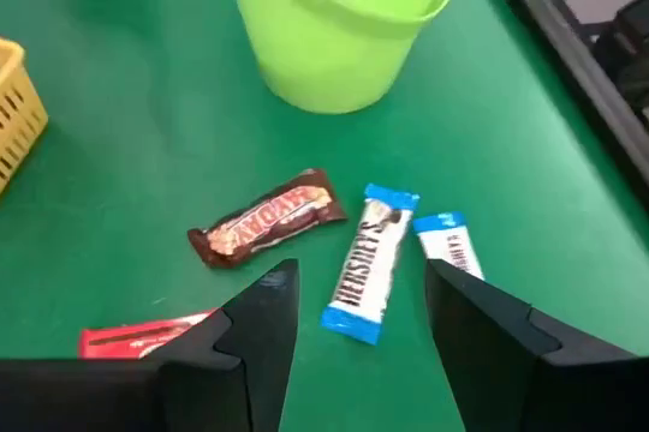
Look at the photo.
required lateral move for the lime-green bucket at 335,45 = Left.
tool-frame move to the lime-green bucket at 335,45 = Left by 1.1 cm, up by 6.9 cm, forward by 13.6 cm.
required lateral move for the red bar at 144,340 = Left.
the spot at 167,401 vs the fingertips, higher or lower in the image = Lower.
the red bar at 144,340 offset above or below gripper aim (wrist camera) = Down by 7.5 cm.
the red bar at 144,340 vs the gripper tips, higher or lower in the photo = Lower.
